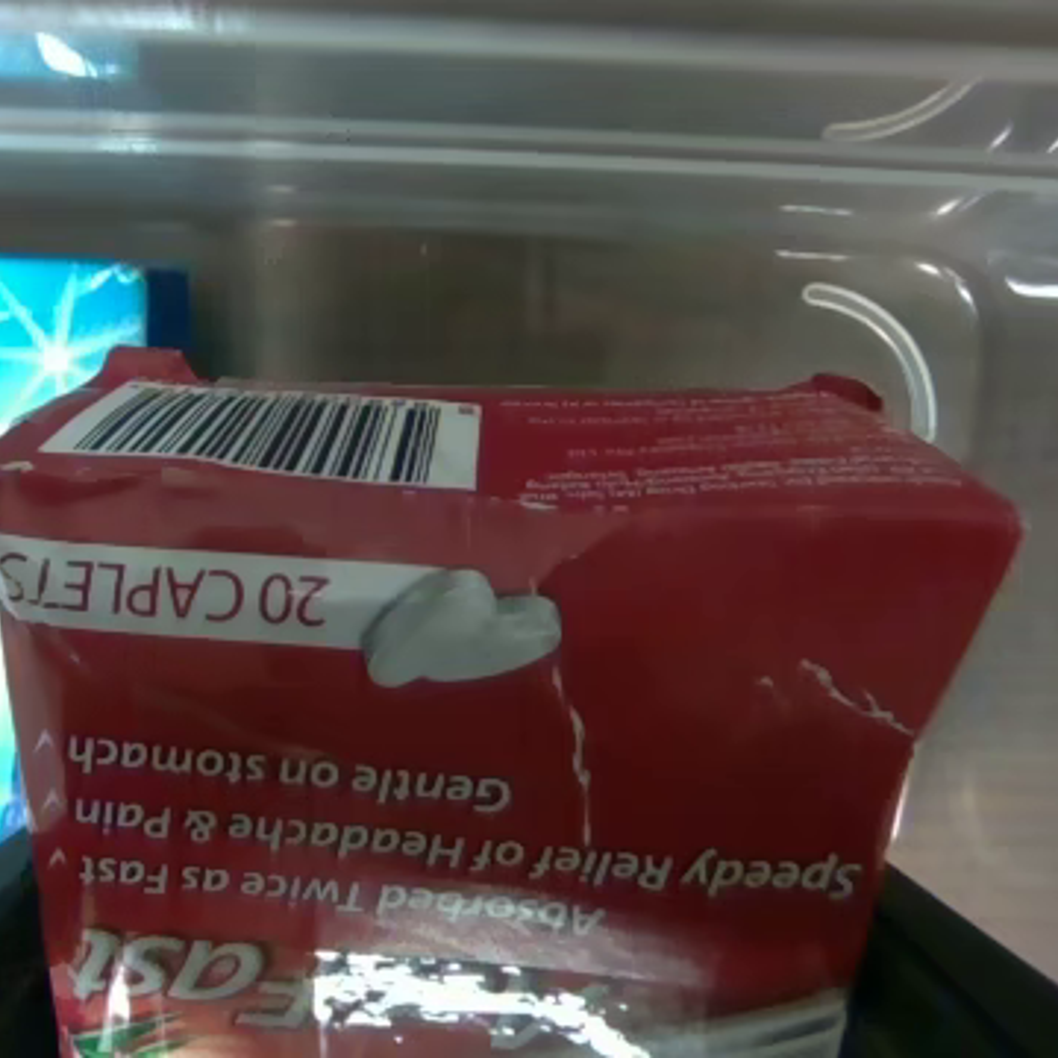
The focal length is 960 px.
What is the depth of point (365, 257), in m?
0.14
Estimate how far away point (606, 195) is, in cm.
13.8
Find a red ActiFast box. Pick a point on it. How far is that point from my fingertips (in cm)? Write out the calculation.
Where the fingertips would meet: pixel (433, 875), depth ≈ 9.5 cm
Red ActiFast box: pixel (486, 656), depth ≈ 6.2 cm
Forward = object depth - fingertip depth = 6.2 - 9.5 = -3.3 cm
Right of the fingertips ≈ 0.3 cm
Down from the fingertips ≈ -2.6 cm
Total distance = √(forward² + right² + down²) = √((-3.3)² + 0.3² + (-2.6)²) = 4.2 cm
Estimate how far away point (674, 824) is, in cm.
6.5
